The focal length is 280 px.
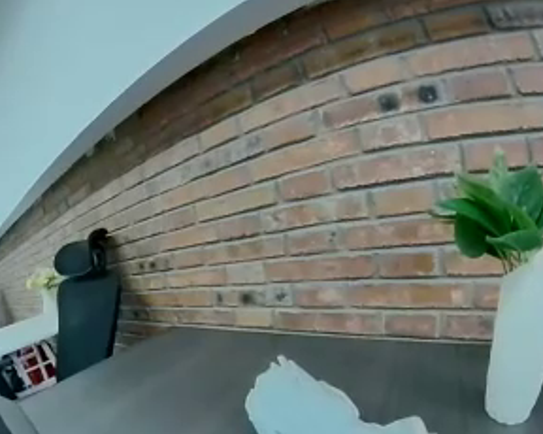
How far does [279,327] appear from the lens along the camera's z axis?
2.278 feet

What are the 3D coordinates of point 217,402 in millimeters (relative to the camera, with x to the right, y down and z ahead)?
(-74, 302, 398)

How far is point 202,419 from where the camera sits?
0.351m

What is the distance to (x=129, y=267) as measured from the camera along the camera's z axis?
96.9 centimetres

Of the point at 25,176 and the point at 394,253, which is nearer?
the point at 394,253

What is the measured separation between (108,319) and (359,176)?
2.593 feet

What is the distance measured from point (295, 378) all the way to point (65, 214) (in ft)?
4.459

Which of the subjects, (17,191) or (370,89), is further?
(17,191)

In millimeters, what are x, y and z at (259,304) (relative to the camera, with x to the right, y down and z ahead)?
(-25, 221, 719)

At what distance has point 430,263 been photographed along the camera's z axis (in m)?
0.552

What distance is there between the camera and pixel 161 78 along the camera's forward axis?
70.1 cm

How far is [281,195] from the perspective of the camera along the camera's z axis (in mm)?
683

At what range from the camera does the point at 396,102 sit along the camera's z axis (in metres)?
0.570

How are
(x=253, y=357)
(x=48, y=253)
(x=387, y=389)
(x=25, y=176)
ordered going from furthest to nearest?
(x=48, y=253) → (x=25, y=176) → (x=253, y=357) → (x=387, y=389)

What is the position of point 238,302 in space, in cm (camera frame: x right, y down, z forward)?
(-8.2, 22.7, 74.9)

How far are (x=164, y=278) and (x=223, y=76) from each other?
2.025 feet

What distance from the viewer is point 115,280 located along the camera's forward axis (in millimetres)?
805

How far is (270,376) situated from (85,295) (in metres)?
0.847

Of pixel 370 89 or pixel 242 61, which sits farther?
pixel 242 61

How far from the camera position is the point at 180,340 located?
704 millimetres

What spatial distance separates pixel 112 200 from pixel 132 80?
0.493 metres

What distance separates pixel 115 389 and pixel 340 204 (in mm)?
607

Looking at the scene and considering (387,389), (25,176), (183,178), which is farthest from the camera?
(25,176)
